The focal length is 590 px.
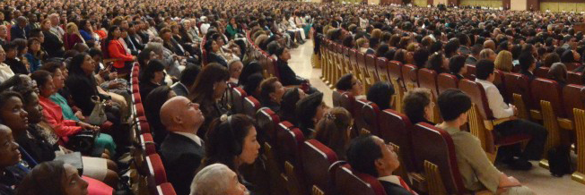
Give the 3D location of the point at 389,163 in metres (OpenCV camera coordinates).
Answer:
(0.36, 0.24, 2.19)

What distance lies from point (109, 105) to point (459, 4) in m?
24.7

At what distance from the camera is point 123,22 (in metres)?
8.54

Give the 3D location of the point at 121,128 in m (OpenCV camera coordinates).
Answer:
(-1.30, 0.23, 4.54)

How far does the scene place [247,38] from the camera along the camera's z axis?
10929 mm

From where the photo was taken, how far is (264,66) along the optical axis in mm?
5867

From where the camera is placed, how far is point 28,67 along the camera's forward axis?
5.88 m

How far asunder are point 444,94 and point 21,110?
84.2 inches

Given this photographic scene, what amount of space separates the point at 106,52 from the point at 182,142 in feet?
17.3

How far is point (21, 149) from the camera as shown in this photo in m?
2.97

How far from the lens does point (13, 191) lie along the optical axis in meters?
2.47

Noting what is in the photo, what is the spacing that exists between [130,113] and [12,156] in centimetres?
228

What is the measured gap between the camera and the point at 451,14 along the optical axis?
58.3ft

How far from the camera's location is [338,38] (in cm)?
967

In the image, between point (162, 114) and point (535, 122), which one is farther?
point (535, 122)

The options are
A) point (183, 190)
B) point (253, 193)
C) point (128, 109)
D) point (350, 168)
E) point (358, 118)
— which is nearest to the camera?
point (350, 168)

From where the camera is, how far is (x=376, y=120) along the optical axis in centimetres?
354

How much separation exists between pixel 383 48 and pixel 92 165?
4.25 metres

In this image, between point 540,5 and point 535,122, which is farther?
point 540,5

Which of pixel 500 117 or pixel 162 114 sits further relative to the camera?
pixel 500 117

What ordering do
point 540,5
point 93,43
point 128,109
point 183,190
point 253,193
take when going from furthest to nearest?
point 540,5 → point 93,43 → point 128,109 → point 253,193 → point 183,190

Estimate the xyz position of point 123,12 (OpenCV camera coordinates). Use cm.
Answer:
(-387, -197, 1363)

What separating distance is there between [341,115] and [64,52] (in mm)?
5374
